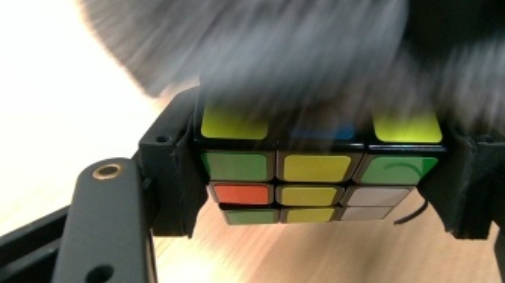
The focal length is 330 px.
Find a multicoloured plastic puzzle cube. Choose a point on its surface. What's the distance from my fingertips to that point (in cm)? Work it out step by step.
Where the fingertips would meet: pixel (302, 108), depth ≈ 11.2 cm
Multicoloured plastic puzzle cube: pixel (303, 167), depth ≈ 8.6 cm
Ahead = object depth - fingertip depth = 8.6 - 11.2 = -2.6 cm
Right of the fingertips ≈ -0.2 cm
Down from the fingertips ≈ 1.5 cm
Straight-line distance = sqrt(ahead^2 + right^2 + down^2) = sqrt((-2.6)^2 + (-0.2)^2 + 1.5^2) = 3.0 cm
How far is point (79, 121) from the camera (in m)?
0.233
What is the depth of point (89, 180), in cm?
6.8
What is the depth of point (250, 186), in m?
0.094
